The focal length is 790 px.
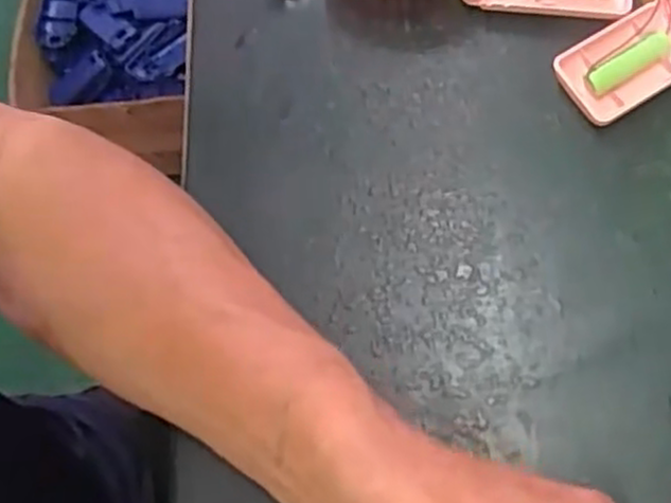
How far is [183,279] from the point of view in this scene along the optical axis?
0.345 m

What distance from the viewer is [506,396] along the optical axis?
36.5 cm

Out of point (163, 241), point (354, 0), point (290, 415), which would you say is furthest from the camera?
point (354, 0)

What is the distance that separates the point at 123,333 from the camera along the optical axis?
35.4 cm

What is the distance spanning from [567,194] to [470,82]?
8.2 centimetres

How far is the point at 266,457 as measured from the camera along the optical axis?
12.83 inches

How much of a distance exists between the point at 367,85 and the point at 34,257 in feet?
0.576

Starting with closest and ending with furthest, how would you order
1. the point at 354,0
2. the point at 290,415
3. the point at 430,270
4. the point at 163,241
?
the point at 290,415
the point at 163,241
the point at 430,270
the point at 354,0

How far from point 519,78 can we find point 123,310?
21.8cm

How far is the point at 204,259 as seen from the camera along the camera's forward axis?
0.350m

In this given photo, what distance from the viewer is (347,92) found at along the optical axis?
0.426 m

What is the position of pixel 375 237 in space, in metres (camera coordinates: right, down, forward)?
(0.021, -0.008, 0.400)

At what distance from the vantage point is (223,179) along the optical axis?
0.418 metres

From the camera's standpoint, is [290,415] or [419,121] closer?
[290,415]

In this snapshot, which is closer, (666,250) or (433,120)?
(666,250)

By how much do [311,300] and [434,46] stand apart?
0.151 metres

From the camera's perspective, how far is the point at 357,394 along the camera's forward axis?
0.310m

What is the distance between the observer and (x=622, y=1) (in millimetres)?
404

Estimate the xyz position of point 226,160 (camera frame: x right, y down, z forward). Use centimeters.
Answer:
(-5.4, -4.8, 42.1)

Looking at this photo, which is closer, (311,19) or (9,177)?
(9,177)

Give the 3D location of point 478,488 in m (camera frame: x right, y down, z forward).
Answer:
(0.050, 0.080, 0.284)

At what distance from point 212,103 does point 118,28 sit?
73.2cm

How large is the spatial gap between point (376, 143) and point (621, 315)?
0.495 ft
